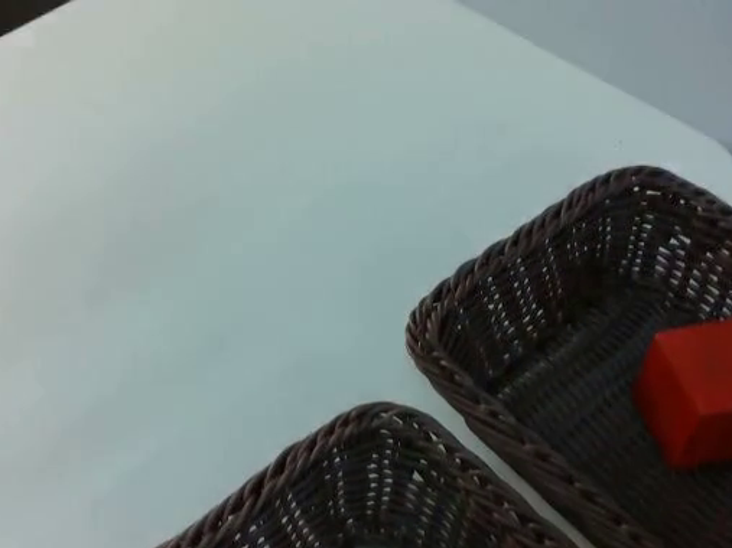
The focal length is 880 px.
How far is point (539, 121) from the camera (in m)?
0.619
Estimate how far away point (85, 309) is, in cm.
54.3
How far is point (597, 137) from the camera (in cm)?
60.8
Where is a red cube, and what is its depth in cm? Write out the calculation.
Location: (715, 395)
Edges: (701, 323), (728, 459)
Span in pixels = √((728 − 701)² + (459 − 323)²) = 139 px
Physical span ≈ 6.8 cm
Distance from the camera = focal length × physical span ÷ span in pixels = 880 × 6.8 ÷ 139 = 43.1 cm
